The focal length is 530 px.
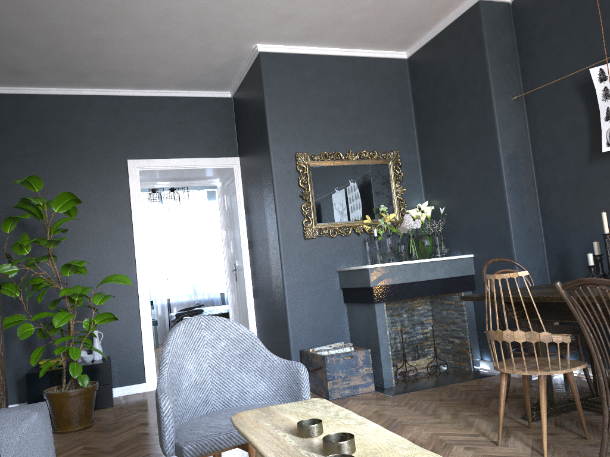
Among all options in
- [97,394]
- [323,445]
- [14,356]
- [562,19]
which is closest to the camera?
[323,445]

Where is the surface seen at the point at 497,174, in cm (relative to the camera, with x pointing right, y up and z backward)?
(150, 49, -411)

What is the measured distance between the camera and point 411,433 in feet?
9.70

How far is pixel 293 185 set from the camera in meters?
4.63

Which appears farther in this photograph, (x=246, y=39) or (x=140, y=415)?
(x=246, y=39)

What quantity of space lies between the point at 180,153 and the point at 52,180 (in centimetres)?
124

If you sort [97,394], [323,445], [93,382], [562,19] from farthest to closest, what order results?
[97,394] > [93,382] > [562,19] > [323,445]

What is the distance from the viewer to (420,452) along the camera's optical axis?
1100 mm

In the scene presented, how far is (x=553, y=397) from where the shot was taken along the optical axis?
119 inches

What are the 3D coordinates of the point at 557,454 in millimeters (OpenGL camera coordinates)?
(1163, -1001, -2429)

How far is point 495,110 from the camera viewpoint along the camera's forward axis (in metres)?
4.09

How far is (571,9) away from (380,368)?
2.97 m

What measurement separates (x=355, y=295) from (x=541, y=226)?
5.15 feet

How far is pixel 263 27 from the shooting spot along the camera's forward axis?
14.2ft

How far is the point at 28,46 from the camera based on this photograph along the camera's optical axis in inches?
166

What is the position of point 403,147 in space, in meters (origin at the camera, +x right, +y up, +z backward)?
(0.94, 0.86, -5.06)

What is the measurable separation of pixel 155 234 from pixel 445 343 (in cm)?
644

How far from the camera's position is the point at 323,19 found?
4311 millimetres

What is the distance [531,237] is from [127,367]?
380cm

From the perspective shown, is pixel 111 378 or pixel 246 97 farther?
pixel 246 97

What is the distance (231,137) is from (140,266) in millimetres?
1662

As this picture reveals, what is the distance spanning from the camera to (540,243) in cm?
409

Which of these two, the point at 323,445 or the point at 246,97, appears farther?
the point at 246,97
